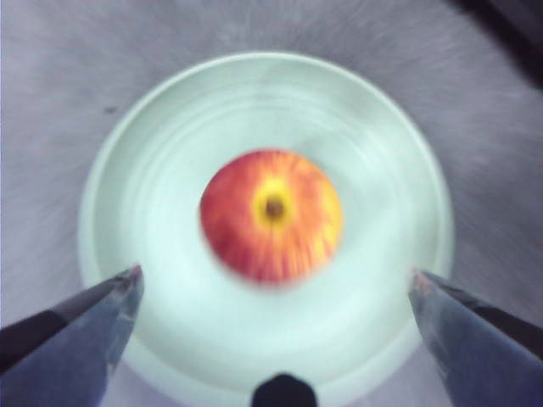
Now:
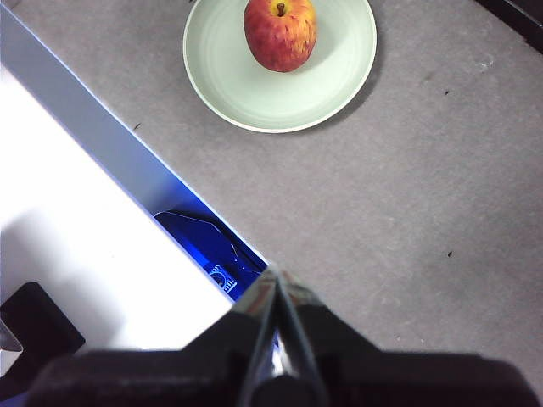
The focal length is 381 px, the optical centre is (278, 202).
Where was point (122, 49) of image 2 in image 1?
out of view
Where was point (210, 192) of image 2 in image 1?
out of view
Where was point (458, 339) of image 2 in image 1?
out of view
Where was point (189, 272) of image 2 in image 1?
out of view
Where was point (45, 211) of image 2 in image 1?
out of view
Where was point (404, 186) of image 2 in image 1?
out of view
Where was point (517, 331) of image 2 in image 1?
out of view
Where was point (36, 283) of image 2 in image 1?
out of view
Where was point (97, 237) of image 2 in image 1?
out of view
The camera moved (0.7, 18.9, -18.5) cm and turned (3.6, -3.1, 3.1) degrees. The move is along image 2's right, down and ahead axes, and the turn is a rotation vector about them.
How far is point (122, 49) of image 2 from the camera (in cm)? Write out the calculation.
In image 1: out of view, so can't triangulate
Estimated depth ≈ 43.4 cm
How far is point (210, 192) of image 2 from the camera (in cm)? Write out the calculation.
In image 1: out of view, so can't triangulate
Estimated depth ≈ 40.0 cm
